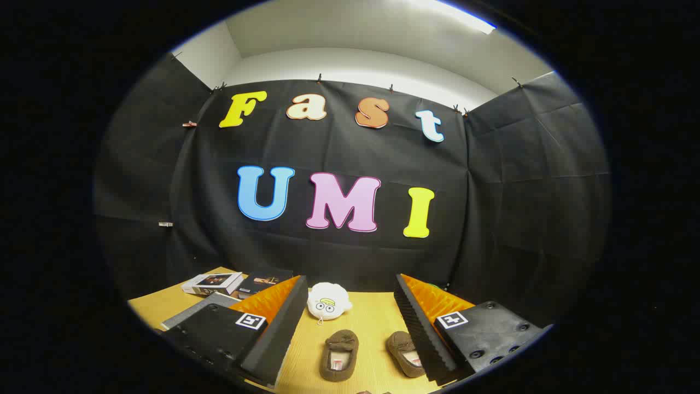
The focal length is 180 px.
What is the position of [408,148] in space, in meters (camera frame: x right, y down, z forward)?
(0.303, -0.365, 0.946)

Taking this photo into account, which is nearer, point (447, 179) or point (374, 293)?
point (374, 293)

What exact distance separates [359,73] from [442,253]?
58.94 inches

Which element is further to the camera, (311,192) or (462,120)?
(462,120)

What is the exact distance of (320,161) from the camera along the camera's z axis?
0.87m

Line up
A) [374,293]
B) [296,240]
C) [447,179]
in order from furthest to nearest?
[447,179] → [296,240] → [374,293]

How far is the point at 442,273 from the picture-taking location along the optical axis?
95.7 centimetres

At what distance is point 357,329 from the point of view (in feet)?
1.47

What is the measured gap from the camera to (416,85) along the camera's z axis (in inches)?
40.02

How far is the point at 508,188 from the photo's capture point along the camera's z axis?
0.72 m

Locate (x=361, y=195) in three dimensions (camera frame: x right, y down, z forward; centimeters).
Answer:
(3.4, -4.8, 89.3)

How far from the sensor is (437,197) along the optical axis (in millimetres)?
960

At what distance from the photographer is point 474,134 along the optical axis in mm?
964

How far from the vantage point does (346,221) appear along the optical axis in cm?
88.3

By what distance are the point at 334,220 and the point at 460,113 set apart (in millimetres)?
1282

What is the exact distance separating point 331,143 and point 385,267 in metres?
0.80

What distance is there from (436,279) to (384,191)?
2.342 feet
